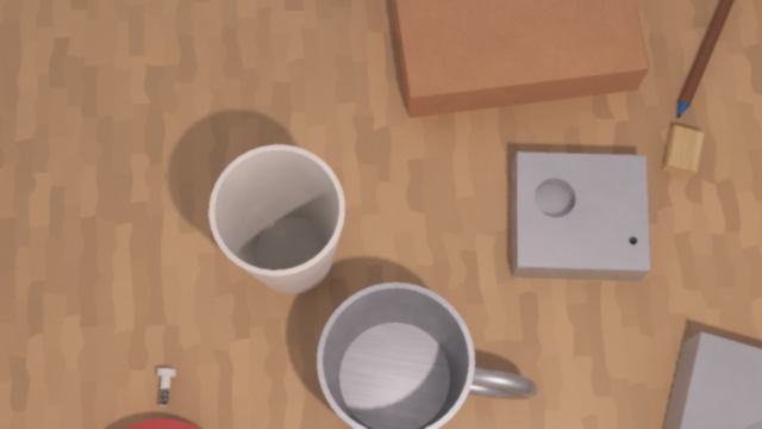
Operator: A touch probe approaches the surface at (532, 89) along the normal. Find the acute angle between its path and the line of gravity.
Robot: 90 degrees
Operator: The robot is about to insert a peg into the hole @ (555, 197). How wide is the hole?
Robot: 2.5cm
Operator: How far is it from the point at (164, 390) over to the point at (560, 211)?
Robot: 26.8cm
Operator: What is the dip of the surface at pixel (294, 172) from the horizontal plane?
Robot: 84 degrees
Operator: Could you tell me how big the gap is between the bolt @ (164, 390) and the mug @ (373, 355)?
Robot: 9.5cm
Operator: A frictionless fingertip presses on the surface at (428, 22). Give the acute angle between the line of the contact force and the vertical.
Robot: 0 degrees
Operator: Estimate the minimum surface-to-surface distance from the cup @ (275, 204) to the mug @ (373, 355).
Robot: 2.4cm
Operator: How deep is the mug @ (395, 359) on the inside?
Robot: 7.6cm
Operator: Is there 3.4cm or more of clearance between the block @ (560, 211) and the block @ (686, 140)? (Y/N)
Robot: N
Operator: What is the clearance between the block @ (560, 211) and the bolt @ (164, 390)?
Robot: 21.7cm
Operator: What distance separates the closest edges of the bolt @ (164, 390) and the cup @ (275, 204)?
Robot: 7.5cm
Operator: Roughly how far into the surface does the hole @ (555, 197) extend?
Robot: 1.3cm
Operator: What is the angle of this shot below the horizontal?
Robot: 74 degrees
